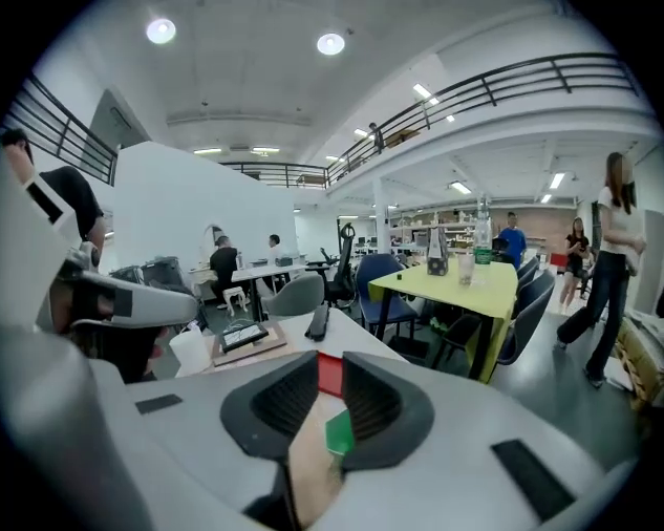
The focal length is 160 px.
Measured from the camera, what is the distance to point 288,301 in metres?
0.913

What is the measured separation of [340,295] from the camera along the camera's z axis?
166.2 centimetres

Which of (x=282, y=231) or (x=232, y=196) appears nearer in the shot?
(x=232, y=196)

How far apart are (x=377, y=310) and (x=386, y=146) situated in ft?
12.881

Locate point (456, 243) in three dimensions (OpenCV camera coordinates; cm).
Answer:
(231.7, -41.6, 249.0)

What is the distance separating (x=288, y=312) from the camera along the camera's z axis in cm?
94.4

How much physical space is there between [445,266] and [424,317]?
107.4 centimetres

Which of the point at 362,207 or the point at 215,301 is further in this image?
the point at 362,207

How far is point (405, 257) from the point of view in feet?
10.963

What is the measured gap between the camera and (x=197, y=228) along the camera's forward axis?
2189mm

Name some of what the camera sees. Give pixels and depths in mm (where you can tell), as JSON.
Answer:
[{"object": "cup", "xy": [339, 430]}, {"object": "tray", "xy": [327, 374], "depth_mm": 333}]

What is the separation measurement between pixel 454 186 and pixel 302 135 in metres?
4.970

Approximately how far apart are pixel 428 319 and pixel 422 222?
2264mm

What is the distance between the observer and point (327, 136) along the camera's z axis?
4.265 m

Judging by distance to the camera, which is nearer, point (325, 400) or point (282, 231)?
point (325, 400)

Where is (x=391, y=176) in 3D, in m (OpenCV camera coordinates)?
(1.419, -2.119, 3.377)

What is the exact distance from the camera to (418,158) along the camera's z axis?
2.400m

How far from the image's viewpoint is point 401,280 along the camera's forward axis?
790 mm
